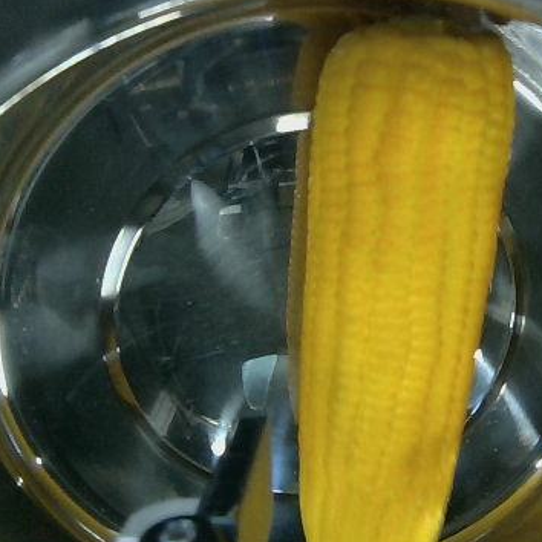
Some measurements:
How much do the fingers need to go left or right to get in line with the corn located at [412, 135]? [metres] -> 0.004m to the left
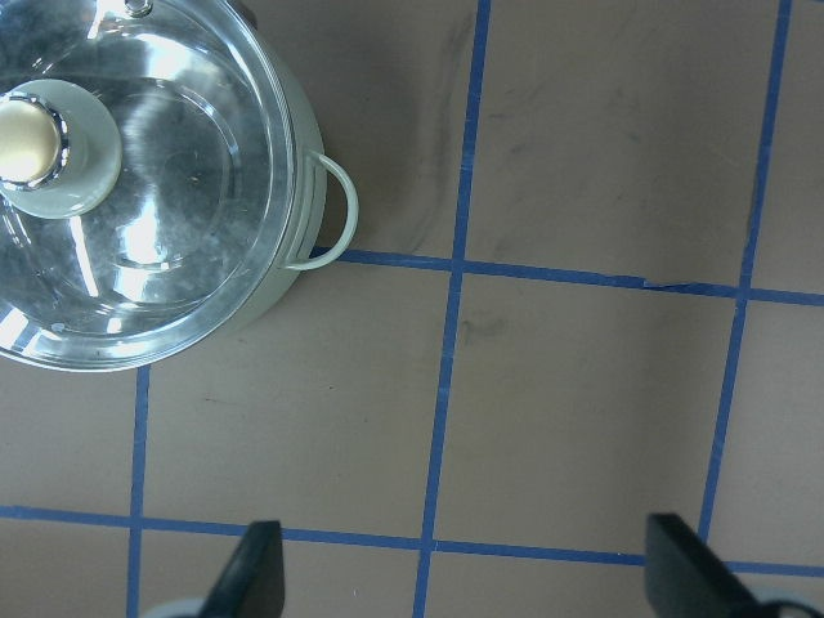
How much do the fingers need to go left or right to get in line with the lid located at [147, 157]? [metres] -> 0.164m to the left
